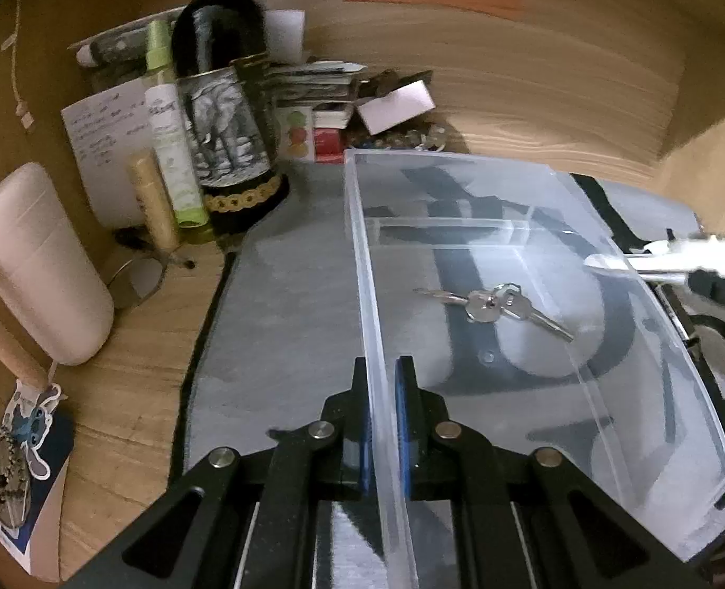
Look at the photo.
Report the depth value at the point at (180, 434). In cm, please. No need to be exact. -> I'd estimate 16 cm.
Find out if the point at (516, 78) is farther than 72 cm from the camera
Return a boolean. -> False
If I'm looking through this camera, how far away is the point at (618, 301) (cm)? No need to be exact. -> Close to 15 cm.
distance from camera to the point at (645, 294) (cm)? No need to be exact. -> 13 cm, roughly.
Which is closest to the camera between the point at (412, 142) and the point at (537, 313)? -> Pretty sure it's the point at (537, 313).
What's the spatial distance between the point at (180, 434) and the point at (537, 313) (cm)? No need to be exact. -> It comes to 25 cm.
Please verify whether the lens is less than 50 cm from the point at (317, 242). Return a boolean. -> True
